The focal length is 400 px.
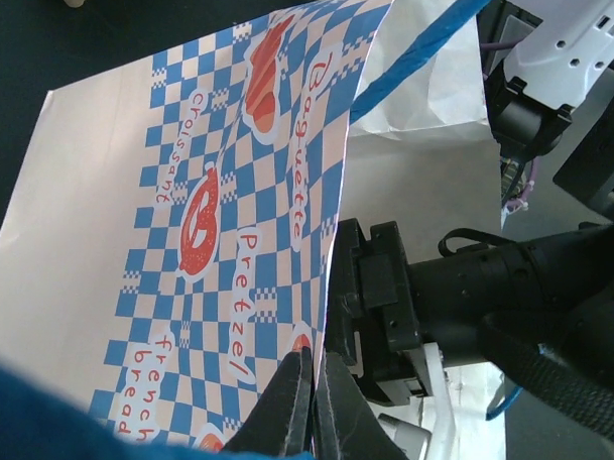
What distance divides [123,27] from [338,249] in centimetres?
42.2

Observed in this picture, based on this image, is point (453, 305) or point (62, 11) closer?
point (453, 305)

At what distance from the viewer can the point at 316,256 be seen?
0.109 metres

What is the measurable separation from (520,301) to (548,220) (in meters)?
0.391

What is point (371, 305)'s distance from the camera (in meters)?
0.175

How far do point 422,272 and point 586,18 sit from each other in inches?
9.86

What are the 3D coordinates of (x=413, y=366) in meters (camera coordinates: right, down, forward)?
(0.050, 0.063, 0.182)

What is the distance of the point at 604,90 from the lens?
1.884 ft

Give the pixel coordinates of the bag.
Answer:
[219, 193]

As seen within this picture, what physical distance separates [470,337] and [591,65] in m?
0.267

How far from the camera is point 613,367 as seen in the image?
132mm

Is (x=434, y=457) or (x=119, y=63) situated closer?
(x=434, y=457)

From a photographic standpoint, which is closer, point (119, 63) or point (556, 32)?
point (556, 32)

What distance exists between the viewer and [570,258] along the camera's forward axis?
179 mm

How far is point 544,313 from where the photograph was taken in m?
0.170

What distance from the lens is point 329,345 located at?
16.6cm

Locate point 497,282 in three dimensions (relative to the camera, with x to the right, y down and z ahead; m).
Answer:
(0.089, 0.025, 0.182)

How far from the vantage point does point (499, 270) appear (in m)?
0.185
